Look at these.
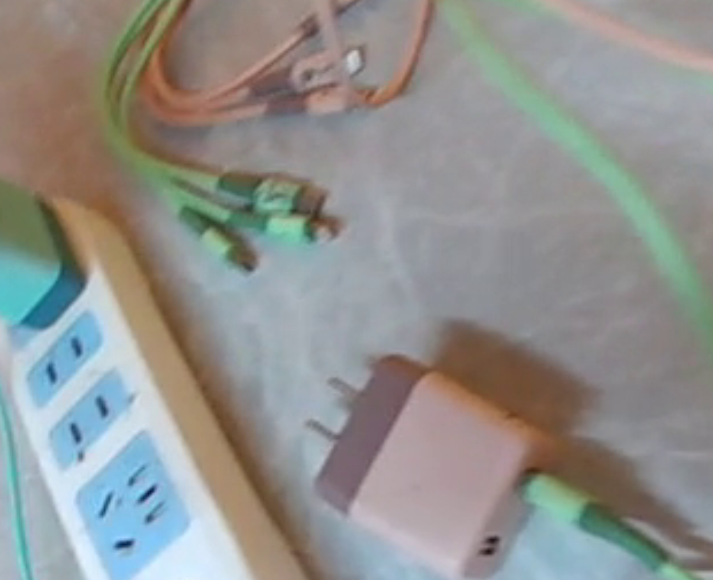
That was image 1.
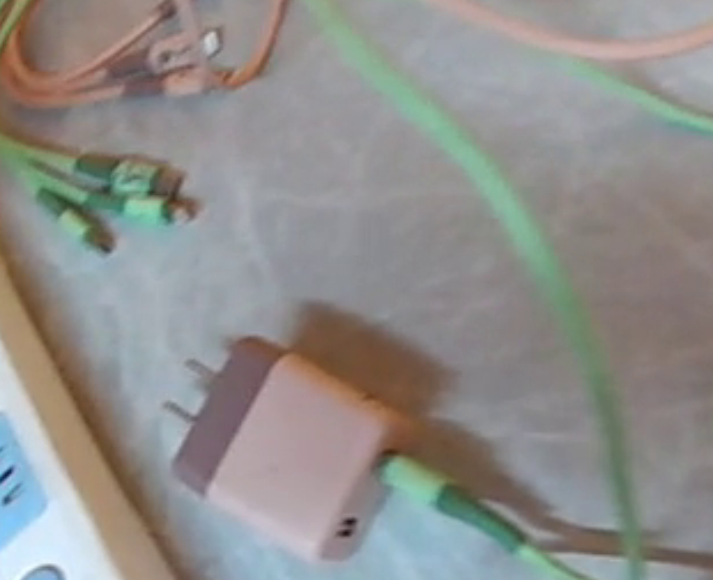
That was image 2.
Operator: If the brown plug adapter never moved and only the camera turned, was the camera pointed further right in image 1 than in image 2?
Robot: no
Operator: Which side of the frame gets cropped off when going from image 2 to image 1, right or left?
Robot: right
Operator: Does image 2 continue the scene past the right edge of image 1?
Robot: yes
